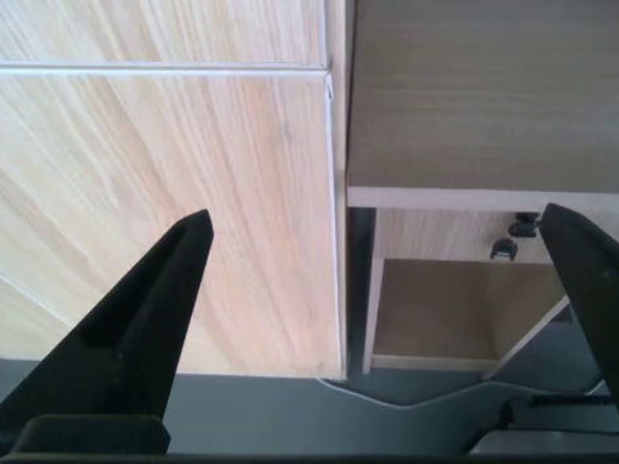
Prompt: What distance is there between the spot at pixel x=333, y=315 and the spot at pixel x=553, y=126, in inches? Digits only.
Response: 14.5

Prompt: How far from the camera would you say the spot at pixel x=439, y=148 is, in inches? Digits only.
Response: 15.8

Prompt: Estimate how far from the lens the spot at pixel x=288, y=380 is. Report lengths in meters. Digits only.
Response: 0.993

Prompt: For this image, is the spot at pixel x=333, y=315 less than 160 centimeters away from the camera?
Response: yes

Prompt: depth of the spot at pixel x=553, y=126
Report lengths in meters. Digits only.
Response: 0.410

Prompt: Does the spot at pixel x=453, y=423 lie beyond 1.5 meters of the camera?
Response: no

